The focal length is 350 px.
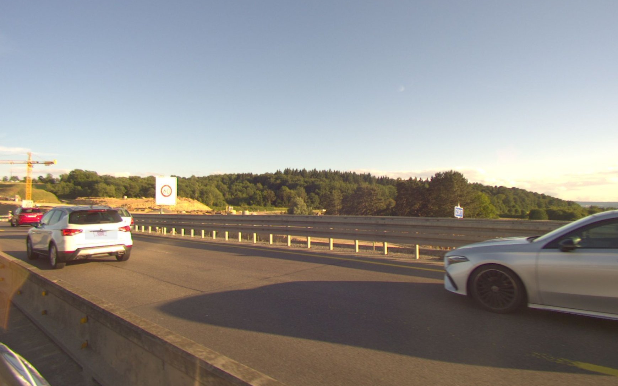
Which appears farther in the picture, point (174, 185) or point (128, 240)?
point (174, 185)

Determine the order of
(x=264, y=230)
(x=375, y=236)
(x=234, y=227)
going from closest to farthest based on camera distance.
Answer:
(x=375, y=236) → (x=264, y=230) → (x=234, y=227)

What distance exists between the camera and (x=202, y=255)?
11501 mm

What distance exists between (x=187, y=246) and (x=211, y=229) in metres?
2.15

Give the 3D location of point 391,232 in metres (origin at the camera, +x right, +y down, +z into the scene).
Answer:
(2.36, 1.09, 10.10)

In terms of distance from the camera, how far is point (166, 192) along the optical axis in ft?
68.7

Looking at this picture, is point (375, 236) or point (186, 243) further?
point (186, 243)

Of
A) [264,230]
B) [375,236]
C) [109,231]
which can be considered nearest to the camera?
[109,231]

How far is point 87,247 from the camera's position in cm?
714

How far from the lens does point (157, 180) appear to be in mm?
21034

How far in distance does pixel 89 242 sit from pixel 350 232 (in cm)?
693

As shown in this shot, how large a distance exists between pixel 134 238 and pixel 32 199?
58663 mm

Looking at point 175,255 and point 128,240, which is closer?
point 128,240

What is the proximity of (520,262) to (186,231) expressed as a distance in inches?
618

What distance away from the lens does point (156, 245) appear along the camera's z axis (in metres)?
8.31

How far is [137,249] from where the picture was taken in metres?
7.76

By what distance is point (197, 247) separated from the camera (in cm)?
1396

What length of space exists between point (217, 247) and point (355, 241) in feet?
19.0

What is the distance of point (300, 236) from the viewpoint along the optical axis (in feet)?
40.8

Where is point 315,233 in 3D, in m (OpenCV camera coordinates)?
(0.23, 1.35, 11.94)

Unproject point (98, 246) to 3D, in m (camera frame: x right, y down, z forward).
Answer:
(-4.30, 1.07, 7.20)

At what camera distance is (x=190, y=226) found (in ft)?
57.3

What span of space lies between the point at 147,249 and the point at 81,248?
4.18ft
